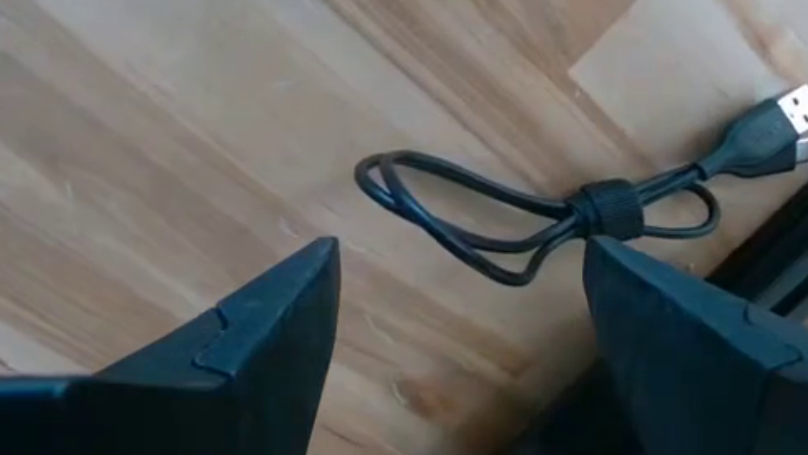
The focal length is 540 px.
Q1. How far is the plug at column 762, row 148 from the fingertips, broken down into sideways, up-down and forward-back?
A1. Move 3.7 inches right, 0.1 inches up and 2.3 inches forward.

